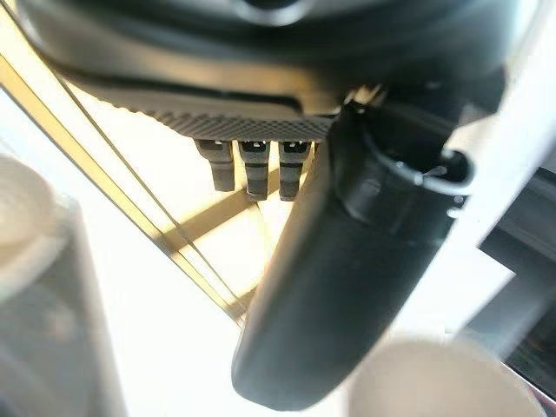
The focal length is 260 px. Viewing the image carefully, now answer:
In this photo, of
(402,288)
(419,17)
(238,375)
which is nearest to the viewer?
(419,17)

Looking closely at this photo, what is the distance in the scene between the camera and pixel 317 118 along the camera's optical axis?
2.41 inches

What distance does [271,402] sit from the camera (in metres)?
0.086

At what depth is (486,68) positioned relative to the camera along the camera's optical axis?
4.7cm

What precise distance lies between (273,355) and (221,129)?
0.068 meters

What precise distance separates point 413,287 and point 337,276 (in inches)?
0.73

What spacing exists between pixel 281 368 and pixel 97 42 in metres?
0.085

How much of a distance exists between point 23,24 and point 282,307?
0.237ft

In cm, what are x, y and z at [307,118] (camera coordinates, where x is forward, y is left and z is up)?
(6.1, -0.4, 2.3)

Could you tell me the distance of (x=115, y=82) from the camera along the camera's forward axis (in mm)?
50

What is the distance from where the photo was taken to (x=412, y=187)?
5.0 centimetres

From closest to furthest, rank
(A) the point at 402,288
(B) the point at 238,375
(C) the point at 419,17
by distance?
(C) the point at 419,17 → (A) the point at 402,288 → (B) the point at 238,375

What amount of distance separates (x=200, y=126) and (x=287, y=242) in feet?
0.143

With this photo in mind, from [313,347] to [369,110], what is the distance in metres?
0.060

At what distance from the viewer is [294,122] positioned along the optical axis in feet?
0.215

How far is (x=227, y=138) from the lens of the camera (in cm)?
9.3

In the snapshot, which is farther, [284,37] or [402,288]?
[402,288]

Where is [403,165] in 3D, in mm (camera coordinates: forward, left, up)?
(51, -22, 11)

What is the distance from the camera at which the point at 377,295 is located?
62mm

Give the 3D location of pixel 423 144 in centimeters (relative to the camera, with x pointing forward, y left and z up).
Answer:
(5.1, -2.5, 1.4)

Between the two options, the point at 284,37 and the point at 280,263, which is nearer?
the point at 284,37

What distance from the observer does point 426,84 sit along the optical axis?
0.048 meters
